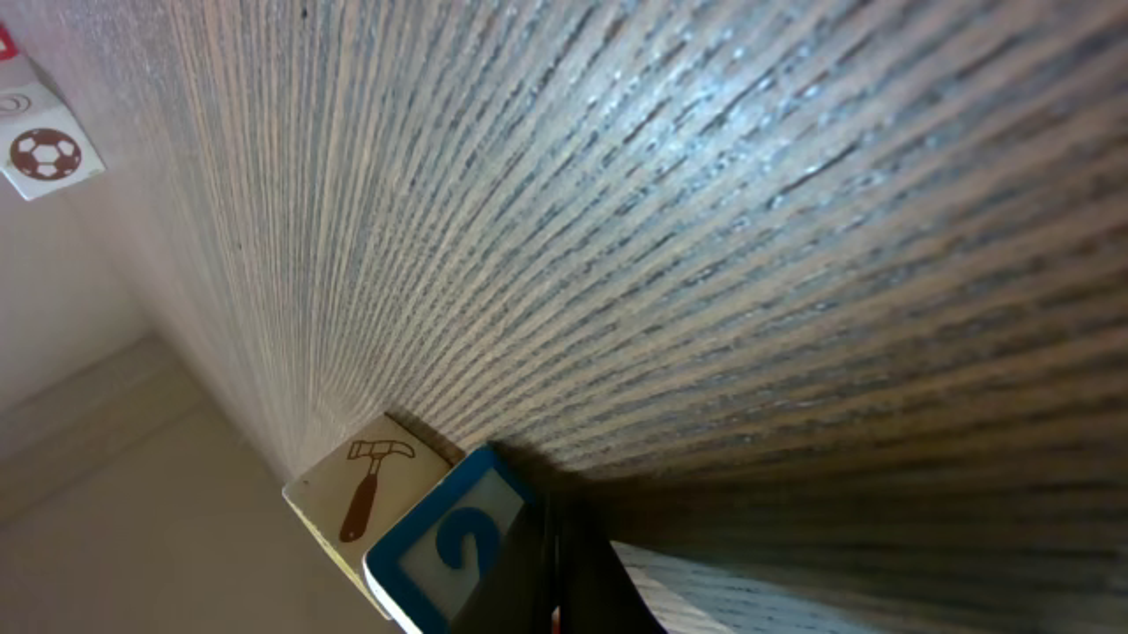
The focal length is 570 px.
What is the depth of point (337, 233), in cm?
10.0
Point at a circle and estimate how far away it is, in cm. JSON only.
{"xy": [44, 152], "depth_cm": 21.9}
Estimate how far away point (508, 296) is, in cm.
7.3
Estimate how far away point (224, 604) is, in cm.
67.5
